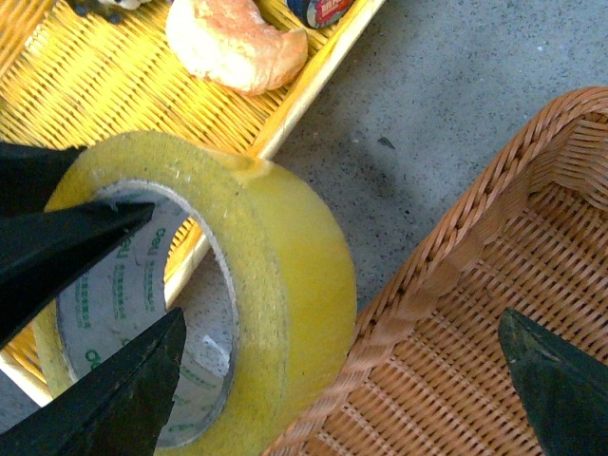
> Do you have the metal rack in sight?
No
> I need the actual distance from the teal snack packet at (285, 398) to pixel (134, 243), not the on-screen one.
Can't see any teal snack packet
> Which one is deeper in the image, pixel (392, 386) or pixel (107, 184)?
Pixel (392, 386)
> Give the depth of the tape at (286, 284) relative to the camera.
9.5cm
